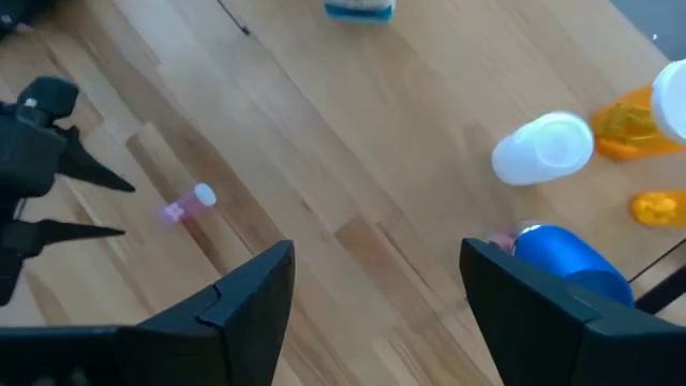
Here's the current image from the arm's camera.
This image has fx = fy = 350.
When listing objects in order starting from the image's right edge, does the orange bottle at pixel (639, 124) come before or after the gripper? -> Before.
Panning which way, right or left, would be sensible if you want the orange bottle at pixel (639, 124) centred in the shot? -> Right.
